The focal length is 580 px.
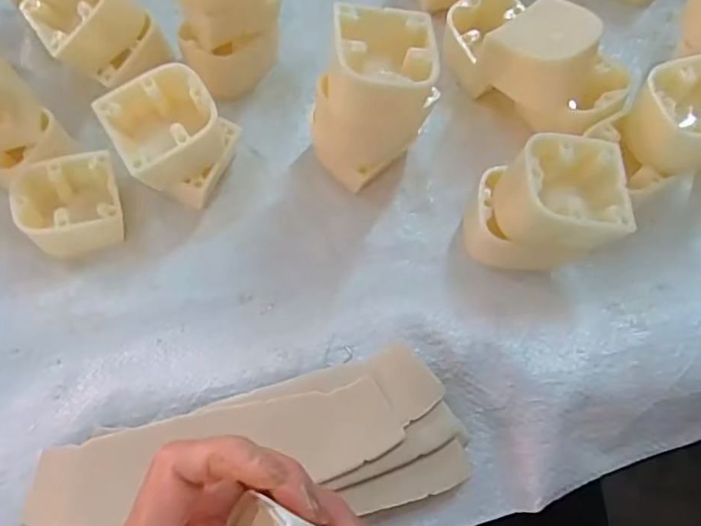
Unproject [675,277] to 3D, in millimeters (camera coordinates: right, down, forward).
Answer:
(178, 8, 320)

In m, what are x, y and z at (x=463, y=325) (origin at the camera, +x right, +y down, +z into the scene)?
(0.059, 0.033, 0.306)

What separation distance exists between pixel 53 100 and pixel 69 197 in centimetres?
9.3

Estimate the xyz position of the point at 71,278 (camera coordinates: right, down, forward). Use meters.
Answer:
(-0.164, 0.009, 0.339)

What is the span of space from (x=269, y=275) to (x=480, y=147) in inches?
6.06

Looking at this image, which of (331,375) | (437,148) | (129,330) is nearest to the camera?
(331,375)

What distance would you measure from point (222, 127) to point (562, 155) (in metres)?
0.190

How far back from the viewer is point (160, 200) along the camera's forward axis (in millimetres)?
363

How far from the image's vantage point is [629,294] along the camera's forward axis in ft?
1.035

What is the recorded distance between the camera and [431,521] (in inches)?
11.24

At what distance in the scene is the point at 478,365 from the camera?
0.299 meters

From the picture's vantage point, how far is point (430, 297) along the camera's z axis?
0.318 meters

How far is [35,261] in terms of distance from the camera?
0.342m

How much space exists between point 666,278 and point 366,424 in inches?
7.23

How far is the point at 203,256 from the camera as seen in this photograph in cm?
34.4

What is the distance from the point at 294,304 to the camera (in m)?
0.324

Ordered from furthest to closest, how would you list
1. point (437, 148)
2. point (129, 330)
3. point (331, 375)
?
point (437, 148) > point (129, 330) > point (331, 375)

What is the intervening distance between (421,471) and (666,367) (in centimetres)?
13.5

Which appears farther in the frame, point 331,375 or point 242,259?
point 242,259

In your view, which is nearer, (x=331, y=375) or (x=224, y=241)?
(x=331, y=375)

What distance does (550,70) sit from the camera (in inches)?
12.60

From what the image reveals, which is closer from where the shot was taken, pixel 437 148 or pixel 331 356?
pixel 331 356

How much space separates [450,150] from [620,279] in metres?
0.125
